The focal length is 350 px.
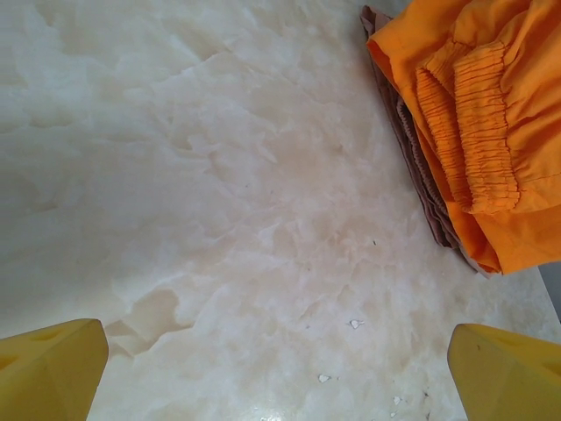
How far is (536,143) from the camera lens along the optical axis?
0.967 feet

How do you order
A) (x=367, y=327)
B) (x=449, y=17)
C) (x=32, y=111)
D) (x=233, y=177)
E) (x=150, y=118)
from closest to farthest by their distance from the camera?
1. (x=32, y=111)
2. (x=150, y=118)
3. (x=233, y=177)
4. (x=367, y=327)
5. (x=449, y=17)

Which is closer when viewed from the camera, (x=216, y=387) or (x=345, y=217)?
(x=216, y=387)

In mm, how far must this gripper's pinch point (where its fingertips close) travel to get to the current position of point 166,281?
117

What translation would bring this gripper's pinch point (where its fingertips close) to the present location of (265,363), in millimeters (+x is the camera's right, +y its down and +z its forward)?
(-7, 60, 122)

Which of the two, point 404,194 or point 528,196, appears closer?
point 528,196

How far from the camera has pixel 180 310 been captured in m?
0.193

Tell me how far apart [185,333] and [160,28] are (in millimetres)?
203

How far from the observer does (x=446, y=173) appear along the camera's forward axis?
1.098ft

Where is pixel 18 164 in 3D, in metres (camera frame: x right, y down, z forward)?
(-0.125, -0.024, 0.166)

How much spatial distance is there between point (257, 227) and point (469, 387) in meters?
0.170

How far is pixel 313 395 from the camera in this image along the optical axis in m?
0.230

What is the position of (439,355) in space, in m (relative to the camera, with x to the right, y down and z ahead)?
(0.157, 0.135, 0.325)

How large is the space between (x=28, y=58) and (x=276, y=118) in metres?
0.166

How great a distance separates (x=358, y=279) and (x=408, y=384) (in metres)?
0.099

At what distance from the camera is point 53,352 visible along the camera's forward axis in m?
0.074

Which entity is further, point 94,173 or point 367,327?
point 367,327

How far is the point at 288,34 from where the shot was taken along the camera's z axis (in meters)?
0.322

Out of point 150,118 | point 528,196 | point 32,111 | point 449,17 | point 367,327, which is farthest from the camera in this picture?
point 449,17

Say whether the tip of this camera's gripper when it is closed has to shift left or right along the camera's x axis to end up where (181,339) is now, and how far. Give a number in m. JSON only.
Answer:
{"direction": "left", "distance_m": 0.052}

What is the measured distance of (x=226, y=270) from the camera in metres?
0.217

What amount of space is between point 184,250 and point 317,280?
0.348 ft

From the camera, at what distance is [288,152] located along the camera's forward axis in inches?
10.98

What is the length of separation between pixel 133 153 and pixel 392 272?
240 mm

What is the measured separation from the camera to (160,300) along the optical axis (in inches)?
7.43

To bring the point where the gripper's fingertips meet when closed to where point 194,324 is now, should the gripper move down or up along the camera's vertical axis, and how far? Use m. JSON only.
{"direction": "down", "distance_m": 0.029}

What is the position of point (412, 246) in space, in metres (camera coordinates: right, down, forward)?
(0.139, 0.033, 0.347)
